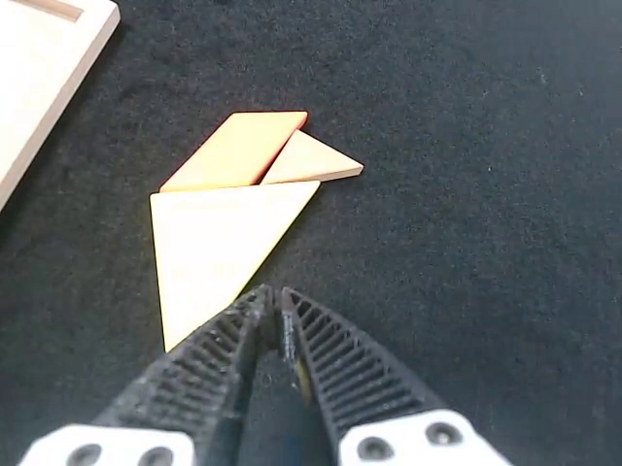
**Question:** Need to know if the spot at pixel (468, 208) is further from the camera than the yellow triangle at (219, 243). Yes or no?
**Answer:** Yes

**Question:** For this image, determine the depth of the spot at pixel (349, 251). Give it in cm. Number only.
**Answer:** 18.5

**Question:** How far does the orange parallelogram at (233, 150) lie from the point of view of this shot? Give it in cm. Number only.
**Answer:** 18.7

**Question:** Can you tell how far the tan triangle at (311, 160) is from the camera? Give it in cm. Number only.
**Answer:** 19.3

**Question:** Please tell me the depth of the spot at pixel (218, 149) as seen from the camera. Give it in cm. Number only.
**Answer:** 18.5

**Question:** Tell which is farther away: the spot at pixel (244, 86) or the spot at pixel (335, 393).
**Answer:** spot at pixel (244, 86)

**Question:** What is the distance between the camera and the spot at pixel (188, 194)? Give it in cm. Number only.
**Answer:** 17.4

